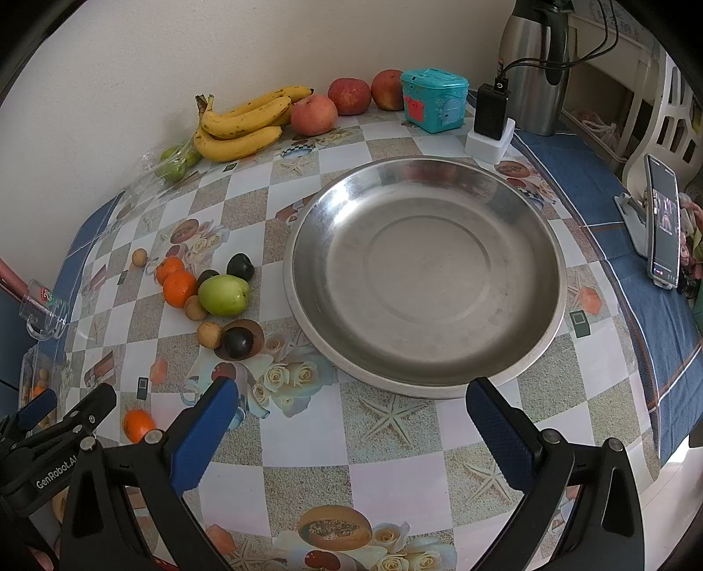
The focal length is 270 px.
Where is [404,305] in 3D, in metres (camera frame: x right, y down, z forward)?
(0.044, 0.003, 0.215)

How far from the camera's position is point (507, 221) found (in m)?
0.22

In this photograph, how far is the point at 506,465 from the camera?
6.6 cm

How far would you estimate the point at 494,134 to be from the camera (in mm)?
254

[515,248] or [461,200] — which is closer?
[515,248]

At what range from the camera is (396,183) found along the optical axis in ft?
0.86

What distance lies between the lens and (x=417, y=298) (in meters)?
0.22

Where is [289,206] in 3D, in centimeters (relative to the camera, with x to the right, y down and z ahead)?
(-6.9, -10.9, 29.0)

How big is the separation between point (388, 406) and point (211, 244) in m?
0.27

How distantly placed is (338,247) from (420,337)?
0.370 feet

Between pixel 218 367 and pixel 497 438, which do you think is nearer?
pixel 497 438

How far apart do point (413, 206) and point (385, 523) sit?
0.931 ft

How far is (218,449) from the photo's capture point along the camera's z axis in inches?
7.14

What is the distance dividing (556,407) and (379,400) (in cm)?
14.4

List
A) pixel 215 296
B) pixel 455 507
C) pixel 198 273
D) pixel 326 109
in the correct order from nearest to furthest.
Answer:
pixel 455 507 < pixel 215 296 < pixel 198 273 < pixel 326 109

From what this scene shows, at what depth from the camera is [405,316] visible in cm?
21.1

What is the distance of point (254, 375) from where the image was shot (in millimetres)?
207

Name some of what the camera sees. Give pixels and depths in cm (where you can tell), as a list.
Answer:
- steel kettle (537,99)
- propped phone (664,220)
- patterned oilcloth table (396,444): 16.8 cm
